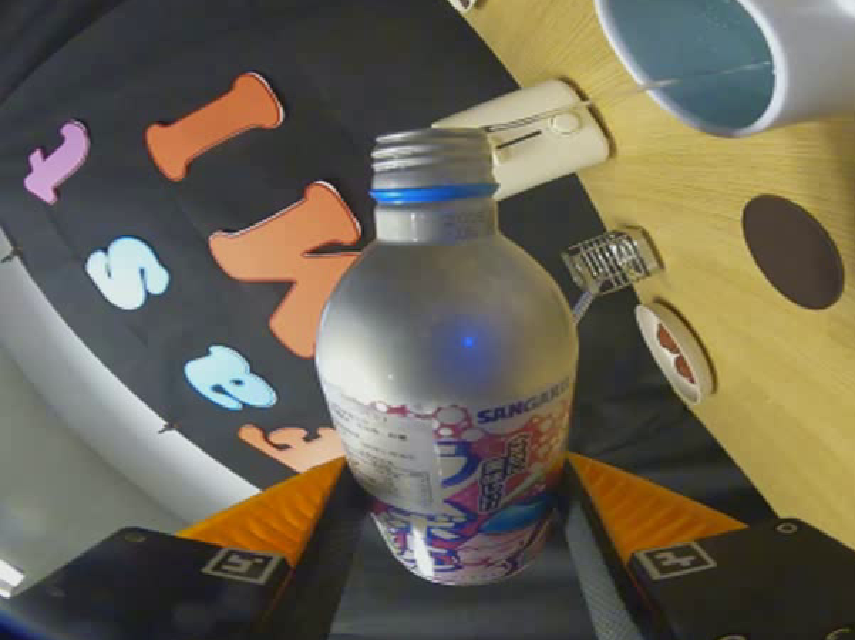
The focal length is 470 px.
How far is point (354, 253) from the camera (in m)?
0.886
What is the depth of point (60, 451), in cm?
117.3
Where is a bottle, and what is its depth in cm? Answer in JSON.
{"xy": [448, 339], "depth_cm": 9.3}
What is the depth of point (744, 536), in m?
0.072
